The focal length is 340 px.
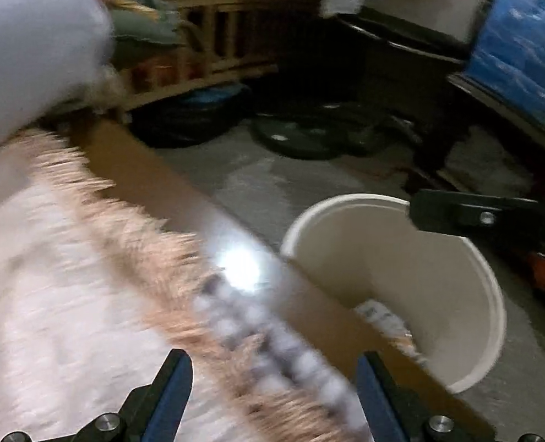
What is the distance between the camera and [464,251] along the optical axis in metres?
0.385

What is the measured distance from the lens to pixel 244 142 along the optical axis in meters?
1.163

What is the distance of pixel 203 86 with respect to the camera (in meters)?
1.034

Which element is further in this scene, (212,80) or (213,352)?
(212,80)

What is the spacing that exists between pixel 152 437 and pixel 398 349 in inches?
6.34

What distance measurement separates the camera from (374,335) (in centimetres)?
19.1

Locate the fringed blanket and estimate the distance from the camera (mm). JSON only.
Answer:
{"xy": [20, 336], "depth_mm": 158}

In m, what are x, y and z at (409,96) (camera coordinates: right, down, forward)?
(0.515, -0.494, 1.166)

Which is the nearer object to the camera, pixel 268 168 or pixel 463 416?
pixel 463 416

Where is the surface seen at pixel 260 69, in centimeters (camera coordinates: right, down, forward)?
(-4.2, -55.1, 114.0)

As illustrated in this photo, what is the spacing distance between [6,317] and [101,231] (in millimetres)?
90

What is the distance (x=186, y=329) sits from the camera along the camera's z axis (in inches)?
6.25

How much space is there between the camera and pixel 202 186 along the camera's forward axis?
975mm

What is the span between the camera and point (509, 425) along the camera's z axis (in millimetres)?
516

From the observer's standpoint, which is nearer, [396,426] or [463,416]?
[396,426]

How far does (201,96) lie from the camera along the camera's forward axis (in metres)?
1.038

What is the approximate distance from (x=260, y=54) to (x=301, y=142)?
1.165ft

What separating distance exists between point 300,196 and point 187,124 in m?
0.430
